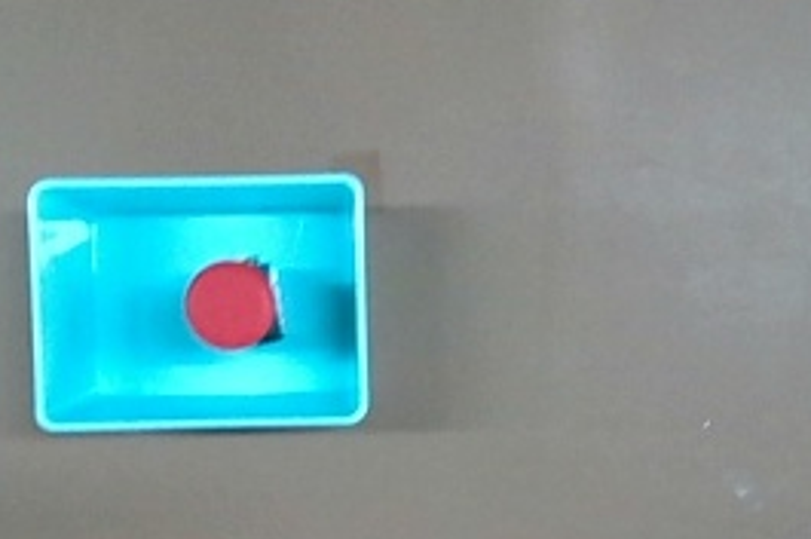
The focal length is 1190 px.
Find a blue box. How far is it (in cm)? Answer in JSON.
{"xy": [117, 246], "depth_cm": 57.8}
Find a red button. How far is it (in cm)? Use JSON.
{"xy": [227, 301], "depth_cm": 50.1}
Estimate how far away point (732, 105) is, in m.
0.589
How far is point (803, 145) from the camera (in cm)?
59.1
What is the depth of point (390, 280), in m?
0.586
